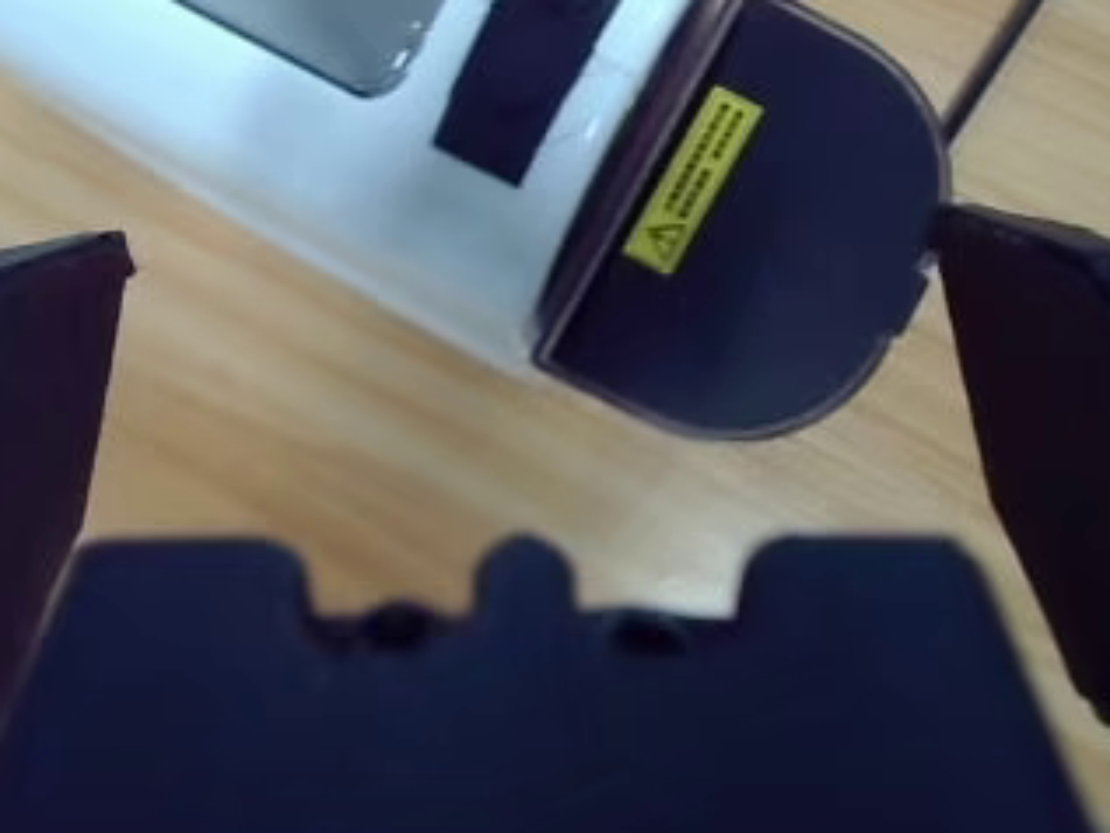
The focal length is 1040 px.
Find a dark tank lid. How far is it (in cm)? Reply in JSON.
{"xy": [747, 239], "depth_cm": 24.1}
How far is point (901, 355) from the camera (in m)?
0.399
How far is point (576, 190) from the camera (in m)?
0.198
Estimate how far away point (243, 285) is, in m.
0.420
